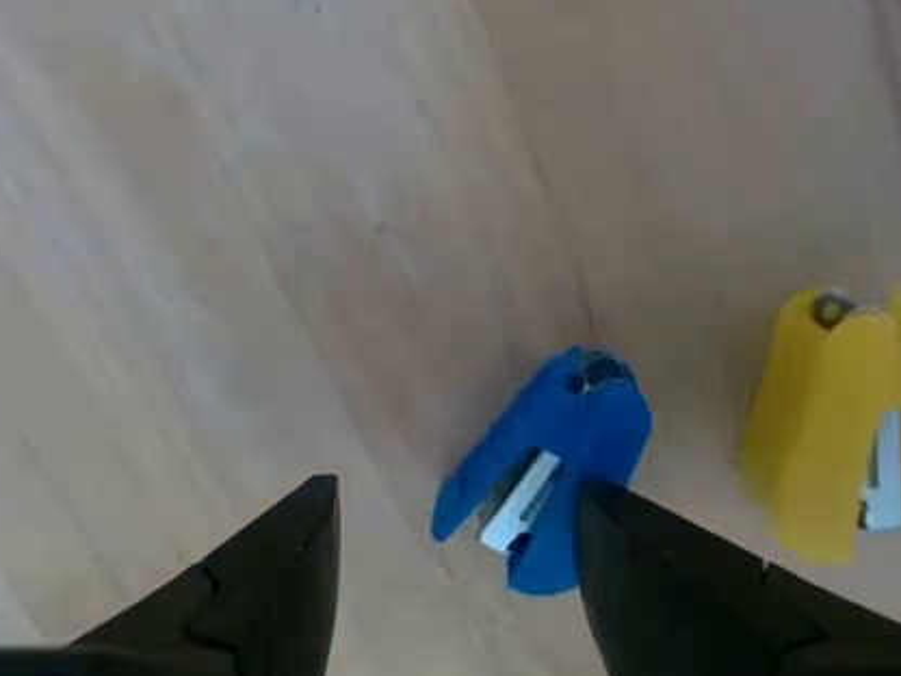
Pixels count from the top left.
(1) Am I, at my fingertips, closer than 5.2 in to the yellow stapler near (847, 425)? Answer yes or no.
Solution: Yes.
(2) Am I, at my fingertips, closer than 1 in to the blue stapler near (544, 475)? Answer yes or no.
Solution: Yes.
